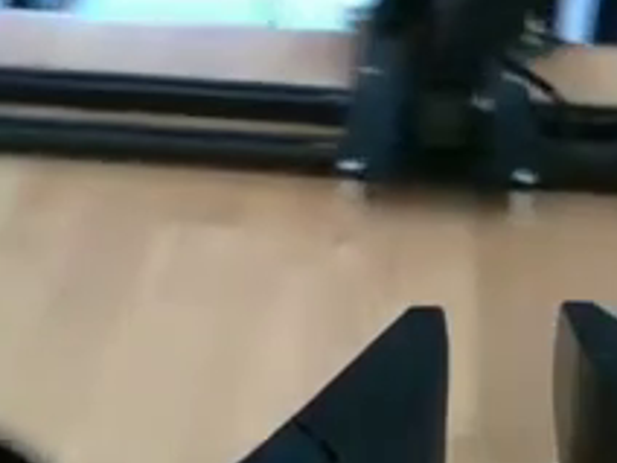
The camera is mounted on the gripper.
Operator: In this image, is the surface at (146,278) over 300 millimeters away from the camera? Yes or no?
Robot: yes
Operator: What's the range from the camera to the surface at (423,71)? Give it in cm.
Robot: 55.4 centimeters
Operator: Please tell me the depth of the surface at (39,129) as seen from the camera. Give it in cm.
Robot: 63.0 centimeters
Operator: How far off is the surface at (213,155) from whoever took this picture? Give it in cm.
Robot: 61.6 centimeters
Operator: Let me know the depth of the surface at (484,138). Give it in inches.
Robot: 23.3 inches
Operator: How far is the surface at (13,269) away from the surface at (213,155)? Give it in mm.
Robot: 140 millimeters
